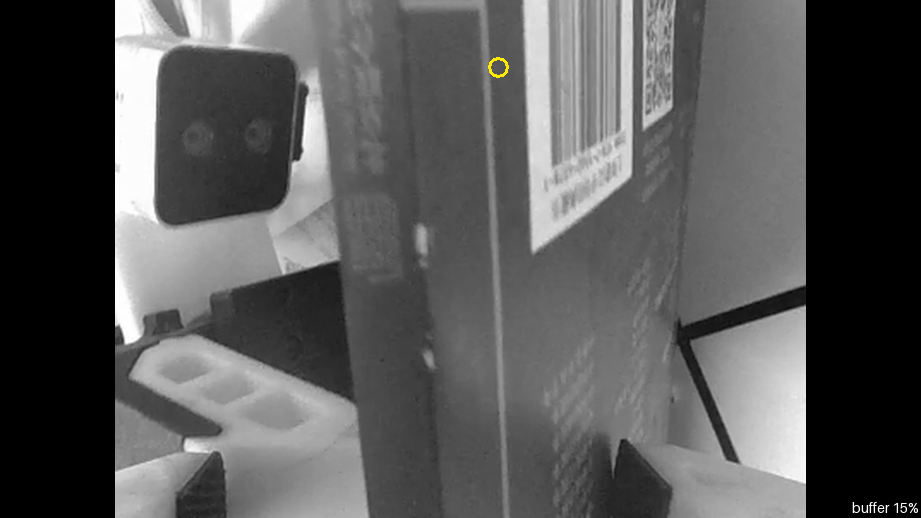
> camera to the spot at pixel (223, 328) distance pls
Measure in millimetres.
158
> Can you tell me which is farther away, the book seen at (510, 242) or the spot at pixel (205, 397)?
spot at pixel (205, 397)
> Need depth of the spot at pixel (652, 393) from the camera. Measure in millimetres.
132
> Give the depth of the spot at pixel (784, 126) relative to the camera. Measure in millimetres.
138
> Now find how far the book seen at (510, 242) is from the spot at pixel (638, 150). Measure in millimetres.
51
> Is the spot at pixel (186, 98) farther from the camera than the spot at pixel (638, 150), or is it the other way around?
spot at pixel (186, 98)
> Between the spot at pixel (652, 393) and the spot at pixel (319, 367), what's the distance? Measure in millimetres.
91
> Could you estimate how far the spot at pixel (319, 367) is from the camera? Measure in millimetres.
184
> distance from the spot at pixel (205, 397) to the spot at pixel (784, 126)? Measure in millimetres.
121
